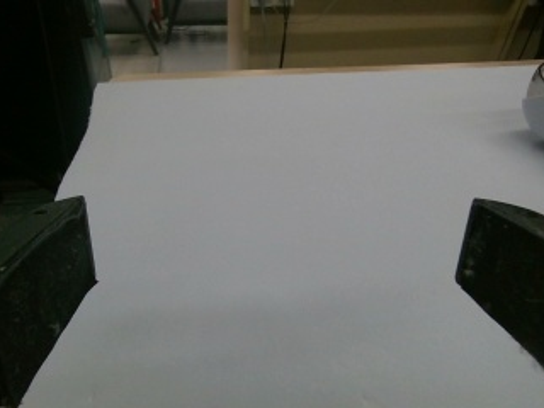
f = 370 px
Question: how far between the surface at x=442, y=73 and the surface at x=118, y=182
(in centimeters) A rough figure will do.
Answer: 40 centimeters

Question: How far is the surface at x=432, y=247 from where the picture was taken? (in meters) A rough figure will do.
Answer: The depth is 0.21 meters.

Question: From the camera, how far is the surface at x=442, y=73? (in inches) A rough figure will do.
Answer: The camera is 18 inches from the surface at x=442, y=73.

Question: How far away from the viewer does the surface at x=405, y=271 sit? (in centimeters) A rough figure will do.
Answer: 20 centimeters from the camera.

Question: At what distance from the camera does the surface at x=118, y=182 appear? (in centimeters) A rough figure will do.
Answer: I'd say 25 centimeters.

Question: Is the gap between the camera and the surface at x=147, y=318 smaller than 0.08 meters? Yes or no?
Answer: No

